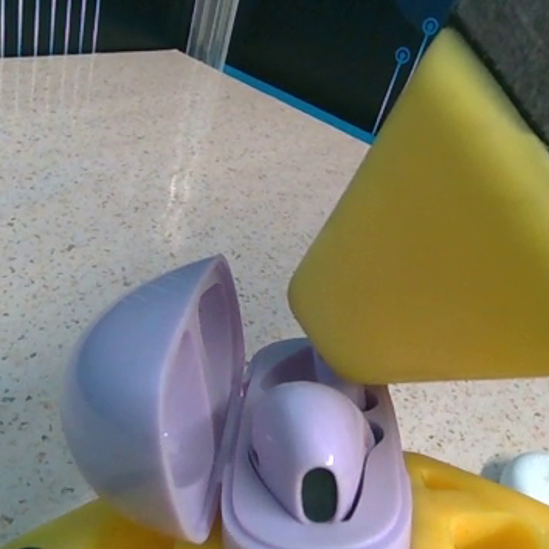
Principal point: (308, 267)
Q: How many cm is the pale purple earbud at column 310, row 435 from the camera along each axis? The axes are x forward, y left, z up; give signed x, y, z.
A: (6.0, 0.0, -1.7)
